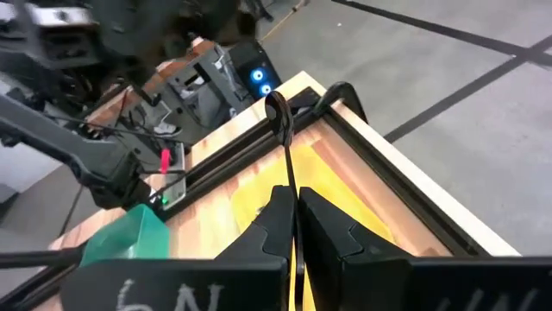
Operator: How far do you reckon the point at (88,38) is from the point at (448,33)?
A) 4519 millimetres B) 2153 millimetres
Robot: B
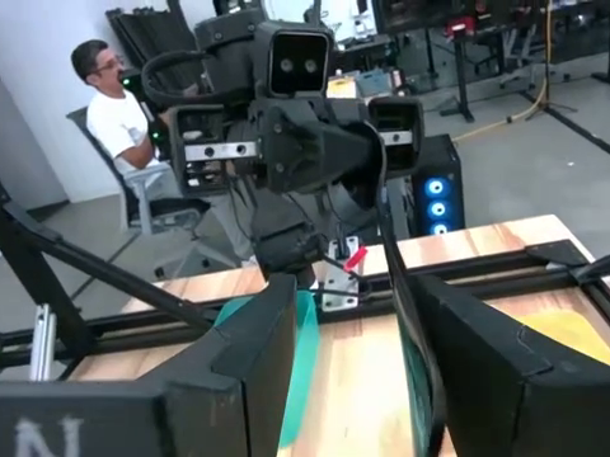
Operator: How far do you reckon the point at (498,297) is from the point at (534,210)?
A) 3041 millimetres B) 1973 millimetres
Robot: B
